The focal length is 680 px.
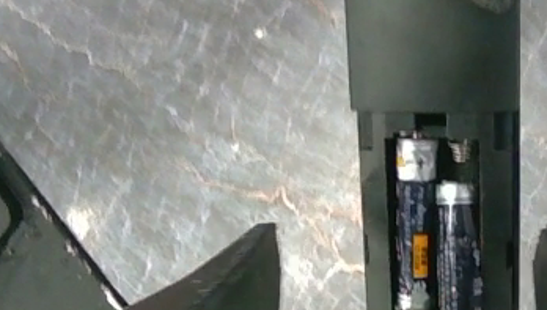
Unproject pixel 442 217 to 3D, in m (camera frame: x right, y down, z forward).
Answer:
(0.039, 0.014, 0.151)

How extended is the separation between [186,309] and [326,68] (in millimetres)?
246

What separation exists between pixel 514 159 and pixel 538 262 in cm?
2.5

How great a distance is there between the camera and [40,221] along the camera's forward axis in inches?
16.68

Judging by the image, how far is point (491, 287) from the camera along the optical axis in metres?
0.15

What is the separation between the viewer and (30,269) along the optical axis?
1.396 feet

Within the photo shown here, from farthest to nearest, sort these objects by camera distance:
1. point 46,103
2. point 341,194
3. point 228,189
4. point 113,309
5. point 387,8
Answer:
point 46,103 > point 113,309 > point 228,189 > point 341,194 > point 387,8

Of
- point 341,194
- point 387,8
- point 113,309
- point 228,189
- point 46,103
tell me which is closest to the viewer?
point 387,8

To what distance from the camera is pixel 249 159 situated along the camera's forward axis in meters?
0.35

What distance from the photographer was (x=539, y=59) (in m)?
0.28

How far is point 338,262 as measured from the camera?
1.083 feet

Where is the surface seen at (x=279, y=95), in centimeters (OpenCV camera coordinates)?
(0.4, -3.0, 34.7)

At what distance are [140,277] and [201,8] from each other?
0.486 ft

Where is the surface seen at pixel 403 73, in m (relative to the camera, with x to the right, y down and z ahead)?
(0.028, -0.018, 0.145)

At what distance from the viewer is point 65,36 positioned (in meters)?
0.42

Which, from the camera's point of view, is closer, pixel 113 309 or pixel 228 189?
pixel 228 189

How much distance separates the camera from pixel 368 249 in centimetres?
16.3

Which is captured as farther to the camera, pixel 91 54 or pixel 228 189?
pixel 91 54

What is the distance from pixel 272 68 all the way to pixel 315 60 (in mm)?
24

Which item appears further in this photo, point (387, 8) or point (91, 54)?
point (91, 54)

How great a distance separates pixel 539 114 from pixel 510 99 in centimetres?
15.4

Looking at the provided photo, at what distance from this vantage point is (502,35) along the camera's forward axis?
0.455 ft

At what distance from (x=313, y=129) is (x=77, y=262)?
0.536 ft
